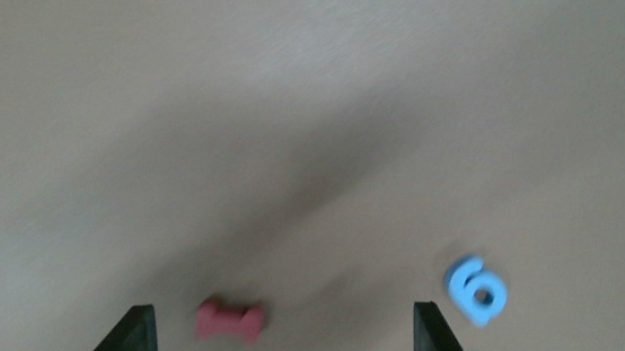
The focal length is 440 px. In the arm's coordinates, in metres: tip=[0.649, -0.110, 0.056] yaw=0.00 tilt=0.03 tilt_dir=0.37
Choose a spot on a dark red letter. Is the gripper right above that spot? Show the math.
Dark red letter: pixel (230, 319)
Going straight down, the gripper lands at: (289, 254)
Error right in the picture ≈ -0.030 m
Error up in the picture ≈ -0.031 m
Picture right, in the arm's axes = (cos(yaw), sin(yaw)) = (cos(0.00), sin(0.00)) = (1.000, 0.000)
Picture up, in the arm's axes = (-sin(yaw), cos(yaw)) = (0.000, 1.000)
Move = error right × picture right + error up × picture up = -0.030 × (1.000, 0.000) + (-0.031) × (0.000, 1.000) = (-0.030, -0.031) m
Target = tip + move = (0.649, -0.110) + (-0.030, -0.031) = (0.619, -0.141) m
Distance to move = √((-0.030)² + (-0.031)²) = 0.043 m
Lined up (within 0.02 m)? 0.043 ≥ 0.02, so no
